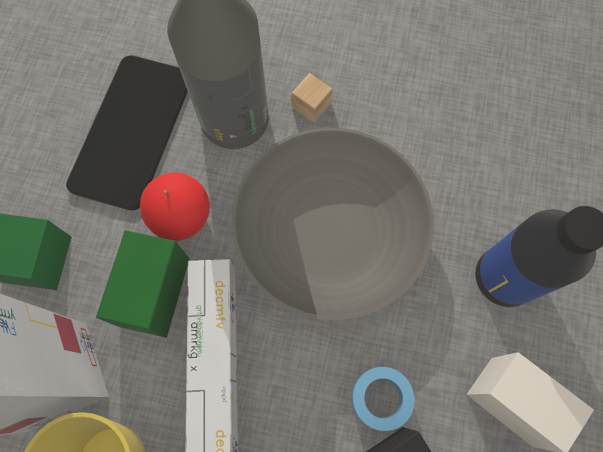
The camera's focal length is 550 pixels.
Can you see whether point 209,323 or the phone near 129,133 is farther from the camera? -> phone near 129,133
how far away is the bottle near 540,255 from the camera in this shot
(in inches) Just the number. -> 15.5
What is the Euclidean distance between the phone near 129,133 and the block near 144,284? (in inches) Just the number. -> 6.9
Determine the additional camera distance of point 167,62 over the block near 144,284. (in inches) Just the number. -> 5.2
